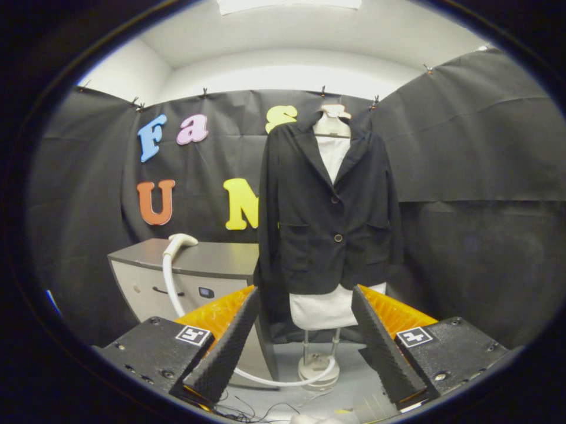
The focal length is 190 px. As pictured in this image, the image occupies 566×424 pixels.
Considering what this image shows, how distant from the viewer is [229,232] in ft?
3.223

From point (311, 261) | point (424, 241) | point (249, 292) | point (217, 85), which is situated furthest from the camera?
point (217, 85)

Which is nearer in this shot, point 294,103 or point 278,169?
point 278,169

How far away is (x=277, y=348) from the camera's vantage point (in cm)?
79.4

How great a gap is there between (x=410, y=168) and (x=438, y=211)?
27.7 cm

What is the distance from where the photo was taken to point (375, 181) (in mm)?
491

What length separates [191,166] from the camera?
0.968 meters

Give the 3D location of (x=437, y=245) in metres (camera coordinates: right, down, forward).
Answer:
(0.651, 0.165, 0.601)

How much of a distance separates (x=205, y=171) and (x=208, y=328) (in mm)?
1011

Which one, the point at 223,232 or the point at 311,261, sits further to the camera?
the point at 223,232

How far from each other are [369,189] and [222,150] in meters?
0.808

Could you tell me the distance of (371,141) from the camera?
0.499 meters

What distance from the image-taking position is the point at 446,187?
1.777ft

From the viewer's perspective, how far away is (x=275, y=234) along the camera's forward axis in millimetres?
540

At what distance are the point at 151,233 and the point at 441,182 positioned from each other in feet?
5.171

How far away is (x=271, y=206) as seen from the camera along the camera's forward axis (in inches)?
20.99

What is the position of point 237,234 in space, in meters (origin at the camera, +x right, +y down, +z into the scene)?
(-0.241, 0.132, 0.983)

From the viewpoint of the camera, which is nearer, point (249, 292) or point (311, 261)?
point (249, 292)

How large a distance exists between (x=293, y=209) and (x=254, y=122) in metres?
0.770

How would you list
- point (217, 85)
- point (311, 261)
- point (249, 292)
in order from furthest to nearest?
point (217, 85) > point (311, 261) > point (249, 292)

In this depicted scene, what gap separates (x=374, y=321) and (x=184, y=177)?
44.49 inches

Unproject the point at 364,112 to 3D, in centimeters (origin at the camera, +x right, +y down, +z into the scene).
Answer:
(48.6, -73.1, 96.1)

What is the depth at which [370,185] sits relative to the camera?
19.21 inches
